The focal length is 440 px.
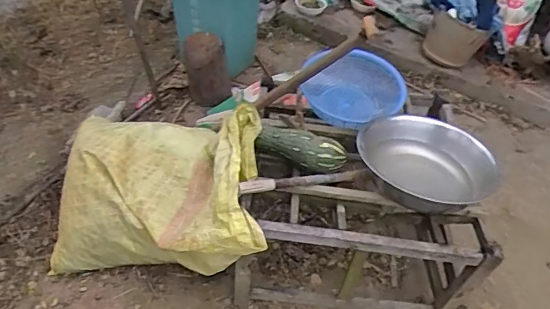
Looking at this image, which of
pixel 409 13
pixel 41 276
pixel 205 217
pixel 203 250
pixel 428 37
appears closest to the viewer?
pixel 203 250

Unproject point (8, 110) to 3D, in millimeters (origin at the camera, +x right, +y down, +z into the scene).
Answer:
(-1264, -210, 2067)

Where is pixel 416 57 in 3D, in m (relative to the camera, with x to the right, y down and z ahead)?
(0.707, -0.483, 2.237)

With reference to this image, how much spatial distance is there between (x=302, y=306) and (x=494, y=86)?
1.463 metres

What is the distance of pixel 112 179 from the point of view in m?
1.321

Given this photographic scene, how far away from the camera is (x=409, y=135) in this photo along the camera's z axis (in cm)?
130.0

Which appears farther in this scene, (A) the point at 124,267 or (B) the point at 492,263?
(A) the point at 124,267

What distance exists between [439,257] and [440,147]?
29.9 cm

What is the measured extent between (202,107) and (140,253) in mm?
873

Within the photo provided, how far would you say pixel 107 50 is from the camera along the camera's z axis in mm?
2400

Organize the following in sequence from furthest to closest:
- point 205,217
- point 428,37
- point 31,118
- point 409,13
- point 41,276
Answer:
point 409,13 → point 428,37 → point 31,118 → point 41,276 → point 205,217

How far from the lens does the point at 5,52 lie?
232.6 cm

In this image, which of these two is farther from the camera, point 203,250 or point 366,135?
point 366,135

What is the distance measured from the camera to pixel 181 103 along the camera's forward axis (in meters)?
2.054

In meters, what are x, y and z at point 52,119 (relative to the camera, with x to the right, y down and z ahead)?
(-1.024, -0.161, 2.010)

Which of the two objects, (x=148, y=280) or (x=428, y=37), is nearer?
(x=148, y=280)

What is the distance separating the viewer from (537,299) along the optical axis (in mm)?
1478

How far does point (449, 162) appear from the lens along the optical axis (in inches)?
47.88

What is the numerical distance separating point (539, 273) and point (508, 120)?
81.9 centimetres

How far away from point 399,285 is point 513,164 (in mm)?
830

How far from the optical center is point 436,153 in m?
1.232

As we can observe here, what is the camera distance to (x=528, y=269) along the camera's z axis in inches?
60.48

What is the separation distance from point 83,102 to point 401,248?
1.577 metres
